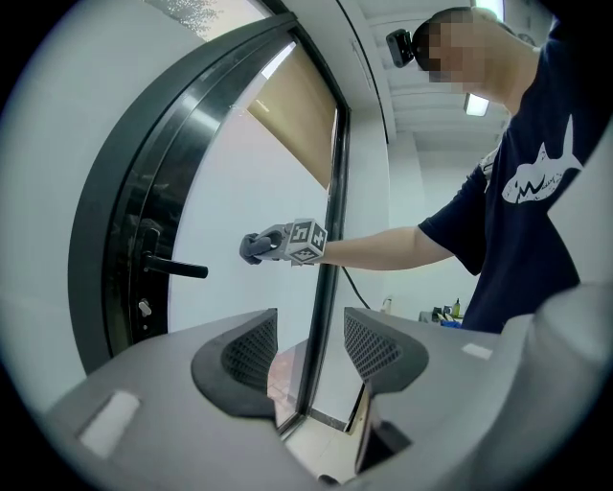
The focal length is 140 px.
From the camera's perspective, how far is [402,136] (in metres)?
1.386

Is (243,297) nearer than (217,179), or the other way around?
(217,179)

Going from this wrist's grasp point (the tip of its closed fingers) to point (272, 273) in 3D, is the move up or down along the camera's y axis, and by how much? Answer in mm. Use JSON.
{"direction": "down", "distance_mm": 57}

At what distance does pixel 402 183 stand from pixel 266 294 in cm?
164.5

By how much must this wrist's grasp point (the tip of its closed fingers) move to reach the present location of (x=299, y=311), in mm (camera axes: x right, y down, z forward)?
(-50, 273, 544)

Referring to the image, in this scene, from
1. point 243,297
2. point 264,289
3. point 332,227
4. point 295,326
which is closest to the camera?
point 243,297

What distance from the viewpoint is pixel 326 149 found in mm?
773

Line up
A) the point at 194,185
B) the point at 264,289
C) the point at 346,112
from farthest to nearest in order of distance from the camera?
the point at 346,112, the point at 264,289, the point at 194,185

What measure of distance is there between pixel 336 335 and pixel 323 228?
2.521ft

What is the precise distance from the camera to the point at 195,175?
266 millimetres

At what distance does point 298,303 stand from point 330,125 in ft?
3.657

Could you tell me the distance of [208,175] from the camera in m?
0.293

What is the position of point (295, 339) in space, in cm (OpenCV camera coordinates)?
(-6.2, 48.1, 63.8)

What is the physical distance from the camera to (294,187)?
576 millimetres

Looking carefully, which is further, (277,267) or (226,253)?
(277,267)

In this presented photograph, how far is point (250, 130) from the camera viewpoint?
1.206ft

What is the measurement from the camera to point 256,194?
1.386 ft

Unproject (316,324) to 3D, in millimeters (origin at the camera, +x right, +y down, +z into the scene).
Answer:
(50, 483, 788)

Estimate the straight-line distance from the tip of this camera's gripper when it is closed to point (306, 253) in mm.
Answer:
207

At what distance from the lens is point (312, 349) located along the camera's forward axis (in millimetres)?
762

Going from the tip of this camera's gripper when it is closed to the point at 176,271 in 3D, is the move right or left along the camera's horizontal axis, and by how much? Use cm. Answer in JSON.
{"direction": "left", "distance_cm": 22.8}

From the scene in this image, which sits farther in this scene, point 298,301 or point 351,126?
point 351,126

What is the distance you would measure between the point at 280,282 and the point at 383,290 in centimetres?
60.0

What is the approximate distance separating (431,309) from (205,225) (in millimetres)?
1716

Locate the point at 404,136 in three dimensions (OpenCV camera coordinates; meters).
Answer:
(1.219, -1.346, 1.378)

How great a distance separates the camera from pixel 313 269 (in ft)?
2.464

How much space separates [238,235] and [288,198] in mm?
256
